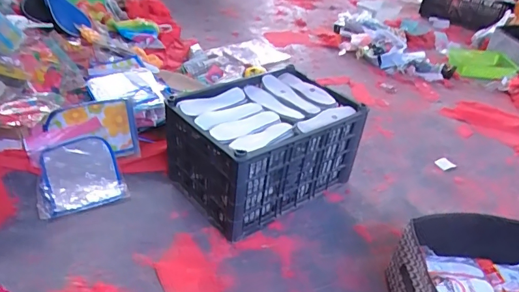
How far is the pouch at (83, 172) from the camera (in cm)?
128.6
